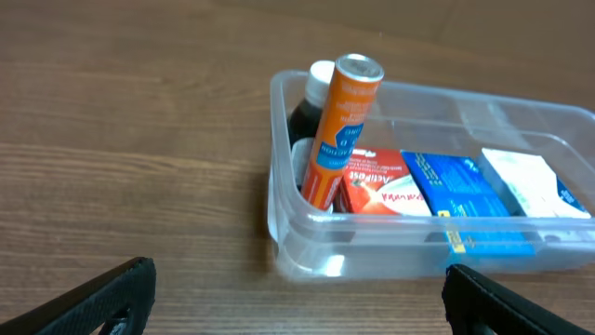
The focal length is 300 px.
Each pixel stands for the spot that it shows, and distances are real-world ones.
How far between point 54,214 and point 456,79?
56.8cm

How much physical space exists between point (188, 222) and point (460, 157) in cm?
27.1

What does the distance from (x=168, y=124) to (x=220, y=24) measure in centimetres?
24.4

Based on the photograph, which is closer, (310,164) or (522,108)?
(310,164)

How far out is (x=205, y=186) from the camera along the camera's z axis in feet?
0.862

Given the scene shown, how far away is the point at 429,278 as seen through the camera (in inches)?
9.78

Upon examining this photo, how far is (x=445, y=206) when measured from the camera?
0.253 meters

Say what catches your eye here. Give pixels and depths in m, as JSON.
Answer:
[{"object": "red box", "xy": [381, 190], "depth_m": 0.254}, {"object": "white box", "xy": [530, 181], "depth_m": 0.287}, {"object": "dark bottle", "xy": [311, 102], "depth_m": 0.210}, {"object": "blue box", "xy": [455, 190], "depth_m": 0.269}, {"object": "orange tube", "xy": [339, 130], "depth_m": 0.183}]

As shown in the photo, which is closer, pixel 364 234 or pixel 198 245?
pixel 364 234

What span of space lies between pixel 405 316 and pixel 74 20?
0.512 m

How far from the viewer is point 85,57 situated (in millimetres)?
346

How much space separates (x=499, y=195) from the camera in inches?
11.12

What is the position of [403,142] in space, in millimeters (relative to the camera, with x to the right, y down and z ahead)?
(101, -25, 294)

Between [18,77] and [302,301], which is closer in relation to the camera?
[302,301]

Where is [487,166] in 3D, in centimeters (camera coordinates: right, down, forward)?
(18.6, -0.2, 29.5)

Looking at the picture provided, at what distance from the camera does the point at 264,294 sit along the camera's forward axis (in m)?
0.212

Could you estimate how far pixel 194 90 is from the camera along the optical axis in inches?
13.63

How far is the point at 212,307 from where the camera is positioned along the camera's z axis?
0.200 meters
